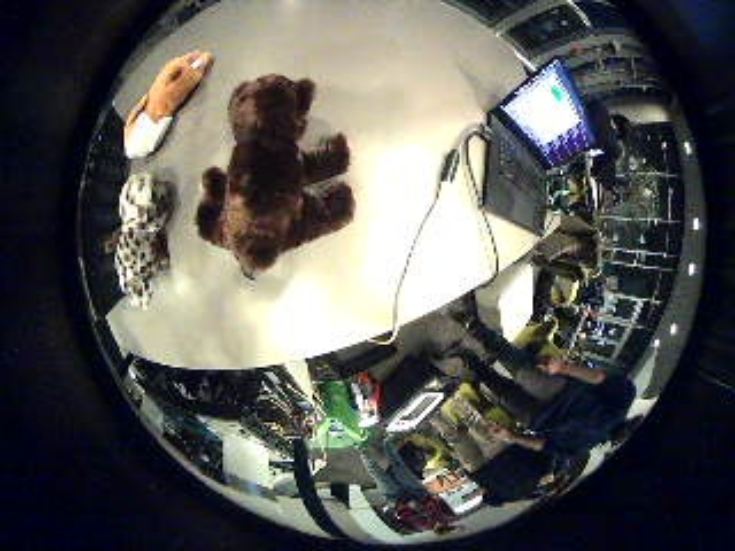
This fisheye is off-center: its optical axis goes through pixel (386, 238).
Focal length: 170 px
Need depth of the surface at (246,134) from the camera. In metres, please. Roughly is fine. 0.11 m
In three-dimensional space, how far apart are the surface at (476,278) and the surface at (246,134)? In metres, please. Roughly is fine. 0.43 m
The surface at (329,260) to the surface at (384,384), how far? In metres, please. Roughly is fine. 1.31 m
What distance is the surface at (396,366) from the camera at? In metres, please. Roughly is fine. 1.05 m
Need the closer of the surface at (329,260) and the surface at (393,322) to the camera. the surface at (329,260)
